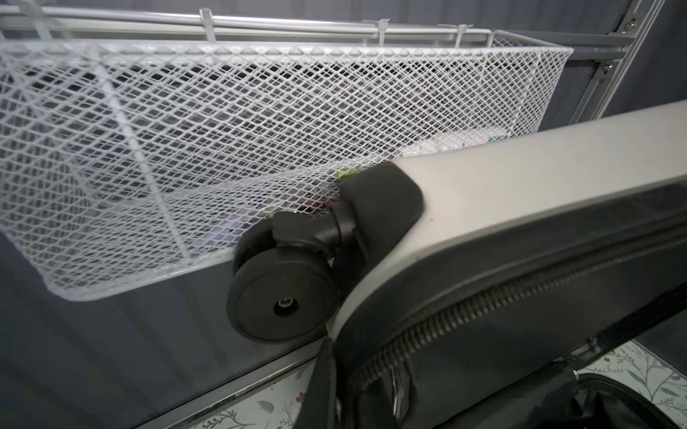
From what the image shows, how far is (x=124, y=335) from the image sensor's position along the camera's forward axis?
0.292 meters

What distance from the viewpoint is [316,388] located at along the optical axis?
6.9cm

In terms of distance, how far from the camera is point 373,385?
6.9 cm

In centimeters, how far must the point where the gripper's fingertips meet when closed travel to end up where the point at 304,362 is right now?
40.6

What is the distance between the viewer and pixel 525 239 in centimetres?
7.5

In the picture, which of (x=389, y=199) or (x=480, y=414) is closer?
(x=389, y=199)

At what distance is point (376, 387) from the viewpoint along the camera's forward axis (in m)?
0.069

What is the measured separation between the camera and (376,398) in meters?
0.065

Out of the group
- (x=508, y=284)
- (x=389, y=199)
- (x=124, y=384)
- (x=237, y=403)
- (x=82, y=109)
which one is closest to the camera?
(x=508, y=284)

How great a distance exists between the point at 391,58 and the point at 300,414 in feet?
0.570

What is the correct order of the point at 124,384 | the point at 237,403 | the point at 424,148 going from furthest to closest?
the point at 237,403
the point at 124,384
the point at 424,148

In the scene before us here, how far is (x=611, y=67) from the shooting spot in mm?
437

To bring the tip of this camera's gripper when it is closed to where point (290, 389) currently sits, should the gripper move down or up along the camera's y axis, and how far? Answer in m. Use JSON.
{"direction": "down", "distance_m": 0.222}

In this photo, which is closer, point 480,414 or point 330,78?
point 330,78

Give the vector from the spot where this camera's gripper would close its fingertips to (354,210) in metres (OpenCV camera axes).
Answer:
(0.006, -0.053, 0.019)

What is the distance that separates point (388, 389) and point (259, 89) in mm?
147

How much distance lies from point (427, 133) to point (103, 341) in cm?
41.8

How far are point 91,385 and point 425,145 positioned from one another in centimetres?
48.5

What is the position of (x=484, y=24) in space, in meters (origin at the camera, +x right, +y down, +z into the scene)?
(0.179, -0.226, 0.306)

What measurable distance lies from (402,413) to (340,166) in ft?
0.680

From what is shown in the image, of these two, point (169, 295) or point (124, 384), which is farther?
point (124, 384)

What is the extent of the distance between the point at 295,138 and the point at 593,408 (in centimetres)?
49.8

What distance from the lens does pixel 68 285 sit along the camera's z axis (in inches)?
4.71

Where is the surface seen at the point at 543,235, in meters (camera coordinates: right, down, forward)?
(0.063, 0.006, 0.076)

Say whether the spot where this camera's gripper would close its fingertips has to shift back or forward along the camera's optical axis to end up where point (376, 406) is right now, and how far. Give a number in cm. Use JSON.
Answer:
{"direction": "back", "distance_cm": 3.2}

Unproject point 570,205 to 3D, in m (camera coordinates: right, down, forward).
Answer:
(0.081, -0.003, 0.086)

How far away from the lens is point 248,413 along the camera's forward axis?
1.229 feet
